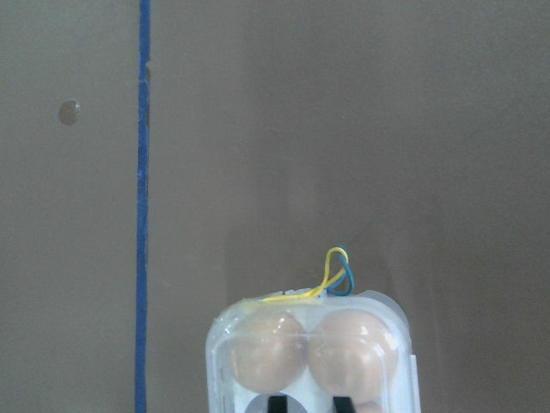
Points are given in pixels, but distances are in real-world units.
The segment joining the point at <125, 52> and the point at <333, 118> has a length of 177 millimetres.
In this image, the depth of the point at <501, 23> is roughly 217 millimetres.
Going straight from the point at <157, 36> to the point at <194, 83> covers 52 millimetres.
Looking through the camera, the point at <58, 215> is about 330 millimetres away.
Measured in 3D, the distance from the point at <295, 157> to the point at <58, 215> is 211 millimetres.
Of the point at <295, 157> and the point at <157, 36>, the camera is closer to the point at <295, 157>.
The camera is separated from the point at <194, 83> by 287 millimetres.
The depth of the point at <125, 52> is 310 millimetres.
